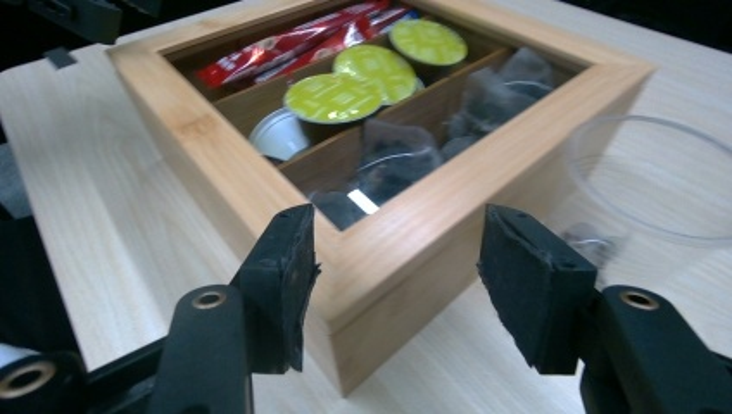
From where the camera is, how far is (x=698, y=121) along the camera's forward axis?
31.5cm

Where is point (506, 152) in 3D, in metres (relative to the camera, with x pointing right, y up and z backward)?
(0.061, 0.023, -0.161)

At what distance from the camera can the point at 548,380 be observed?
0.596ft

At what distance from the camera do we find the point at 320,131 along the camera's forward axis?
19.5 cm

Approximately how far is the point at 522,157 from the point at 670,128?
66mm

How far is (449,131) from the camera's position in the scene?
0.239 metres

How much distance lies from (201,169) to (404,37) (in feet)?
0.550

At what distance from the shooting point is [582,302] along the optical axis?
6.9cm

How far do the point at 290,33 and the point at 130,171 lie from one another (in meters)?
0.159

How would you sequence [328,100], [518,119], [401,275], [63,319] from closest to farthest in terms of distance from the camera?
[401,275] < [518,119] < [328,100] < [63,319]

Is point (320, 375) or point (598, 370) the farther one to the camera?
point (320, 375)

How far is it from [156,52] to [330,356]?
205 millimetres

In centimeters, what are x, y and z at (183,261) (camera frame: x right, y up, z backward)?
(-11.1, -3.4, -23.0)

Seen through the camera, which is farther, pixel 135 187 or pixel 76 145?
pixel 76 145

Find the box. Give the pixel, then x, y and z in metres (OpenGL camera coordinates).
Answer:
[415,225], at (0.018, -0.007, -0.135)

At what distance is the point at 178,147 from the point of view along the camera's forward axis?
17.5cm

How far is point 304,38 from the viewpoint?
255mm

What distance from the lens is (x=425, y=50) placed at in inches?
9.74
